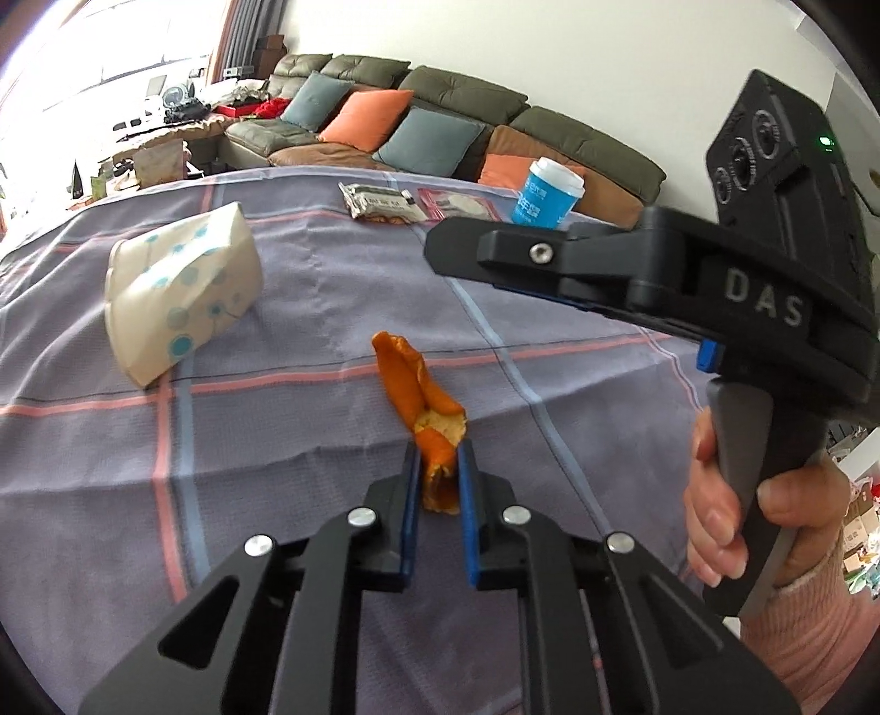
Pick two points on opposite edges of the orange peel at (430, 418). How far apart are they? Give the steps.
Physical size ≈ 2.4 cm
Opposite edges: (406, 427), (463, 408)
Apparent size = √((463 - 406)² + (427 - 408)²) = 60 px
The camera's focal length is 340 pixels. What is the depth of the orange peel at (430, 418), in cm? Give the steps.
Depth = focal length × physical size / apparent size = 340 × 2.4 / 60 = 13.6 cm
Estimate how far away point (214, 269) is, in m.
0.107
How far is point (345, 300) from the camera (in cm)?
16.9
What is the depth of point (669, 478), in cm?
15.8
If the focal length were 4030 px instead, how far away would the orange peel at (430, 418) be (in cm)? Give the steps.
Depth = focal length × physical size / apparent size = 4030 × 2.4 / 60 = 161.2 cm
